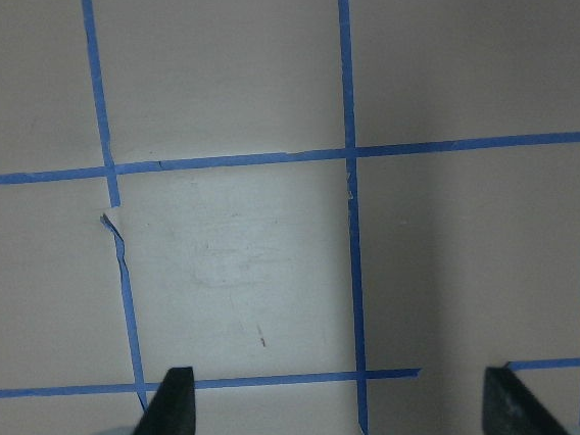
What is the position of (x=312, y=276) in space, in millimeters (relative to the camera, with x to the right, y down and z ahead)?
(24, 62, 496)

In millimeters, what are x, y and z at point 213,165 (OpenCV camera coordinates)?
(-76, -52, 476)

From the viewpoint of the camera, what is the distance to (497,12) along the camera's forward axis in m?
0.436

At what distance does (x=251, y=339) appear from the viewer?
1.686 ft

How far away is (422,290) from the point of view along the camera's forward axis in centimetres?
49.5

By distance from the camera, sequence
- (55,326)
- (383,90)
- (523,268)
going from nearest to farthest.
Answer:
(383,90)
(523,268)
(55,326)

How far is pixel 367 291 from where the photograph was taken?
497 millimetres

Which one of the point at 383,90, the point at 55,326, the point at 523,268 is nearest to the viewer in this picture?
the point at 383,90

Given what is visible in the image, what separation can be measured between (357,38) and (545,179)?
0.234 m

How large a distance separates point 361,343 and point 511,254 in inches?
7.13

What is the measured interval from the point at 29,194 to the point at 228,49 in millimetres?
252

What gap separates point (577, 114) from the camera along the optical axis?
0.452m

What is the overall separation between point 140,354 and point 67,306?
0.304 feet

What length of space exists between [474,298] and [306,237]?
0.616 feet

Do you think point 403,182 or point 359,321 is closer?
point 403,182

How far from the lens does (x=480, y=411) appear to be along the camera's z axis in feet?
1.707

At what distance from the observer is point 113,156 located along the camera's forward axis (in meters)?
0.478

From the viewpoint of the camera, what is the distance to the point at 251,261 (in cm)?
49.6

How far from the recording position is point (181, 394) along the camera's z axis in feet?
0.434

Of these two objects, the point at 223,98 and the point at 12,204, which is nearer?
the point at 223,98

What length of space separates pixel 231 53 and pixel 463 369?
0.408m

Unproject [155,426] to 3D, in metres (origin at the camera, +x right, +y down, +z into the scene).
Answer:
(-0.032, 0.050, 0.115)
